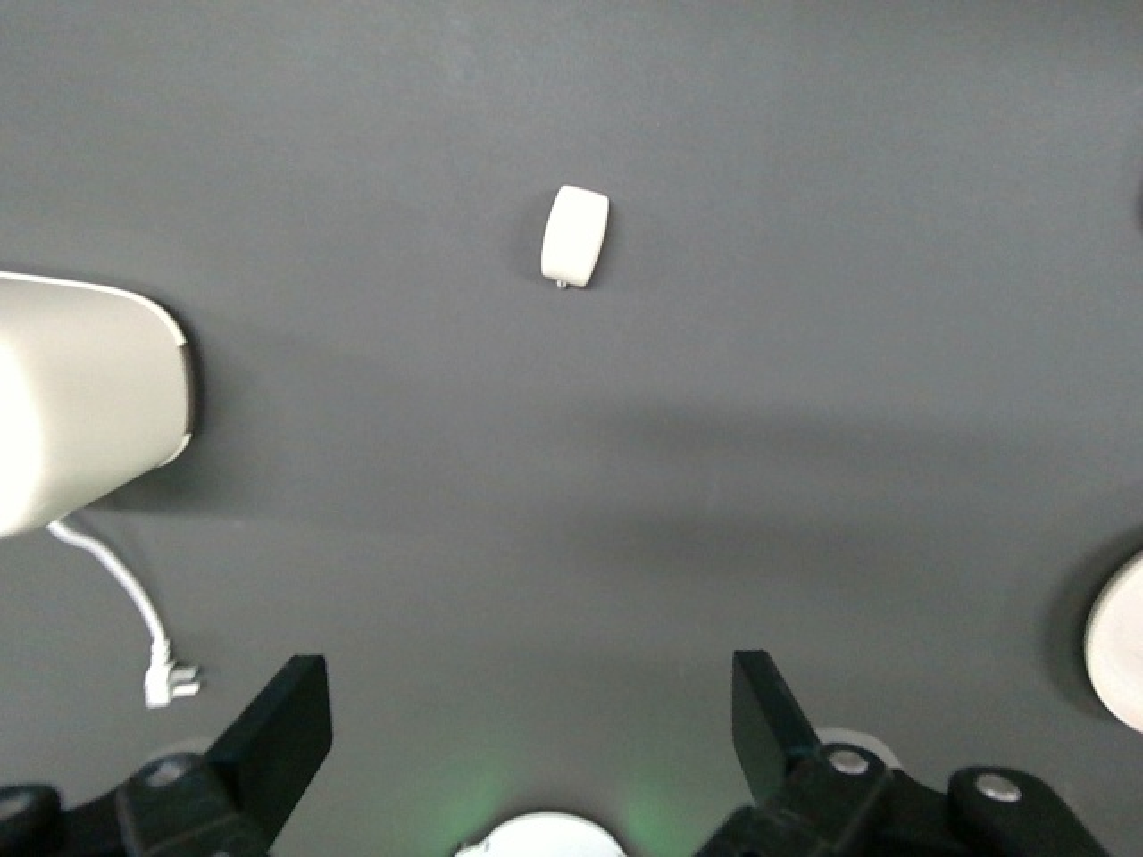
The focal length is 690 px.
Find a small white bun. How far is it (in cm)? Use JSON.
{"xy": [575, 234], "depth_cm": 44.8}
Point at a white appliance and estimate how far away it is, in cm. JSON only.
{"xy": [72, 420], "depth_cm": 39.5}
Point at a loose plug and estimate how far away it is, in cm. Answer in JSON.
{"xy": [170, 675], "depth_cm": 59.5}
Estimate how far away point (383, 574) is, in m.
0.570
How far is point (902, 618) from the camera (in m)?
0.565
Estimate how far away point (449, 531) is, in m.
0.556
